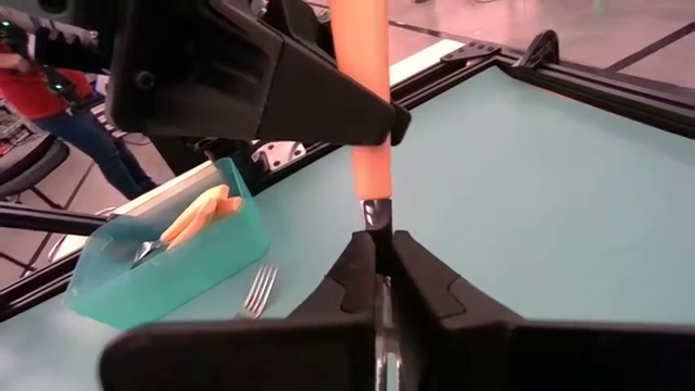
Question: Is the gap between the camera and point (28,327) smaller than 80 centimeters? Format: JSON
Answer: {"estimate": true}

Question: If I'm looking through this camera, how far away is the fork located at (257,292), in centimeters? A rough figure will do. Format: JSON
Answer: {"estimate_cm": 33}

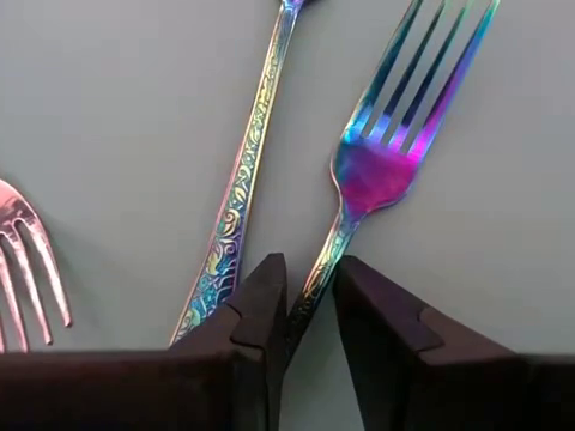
Question: Is the gap between the camera and point (278,196) smaller than 20 centimeters? Format: JSON
Answer: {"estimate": true}

Question: If I'm looking through this camera, how far away is point (112,135), in centimeters? A rough figure will do. Format: JSON
Answer: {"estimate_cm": 11}

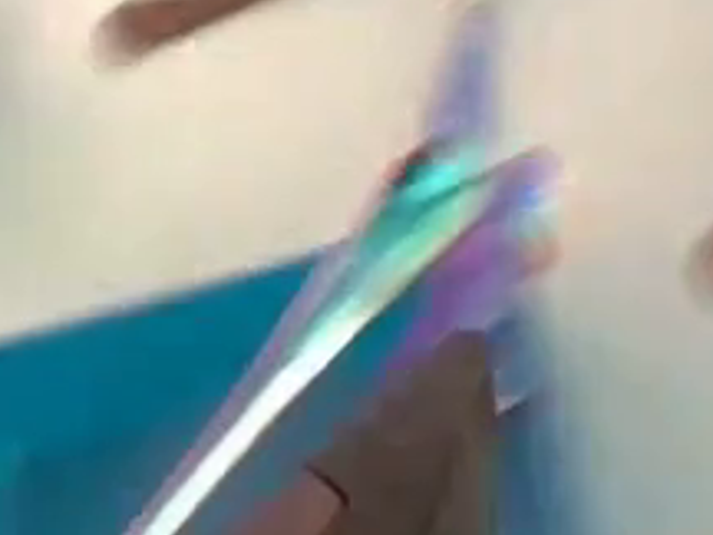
Question: Is the gap between the camera and point (476,61) smaller than 20 centimeters? Format: JSON
Answer: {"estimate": false}

Question: If I'm looking through this camera, how far away is the blue tray located at (18,457), in centimeters? A rough figure will do. Format: JSON
Answer: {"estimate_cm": 32}

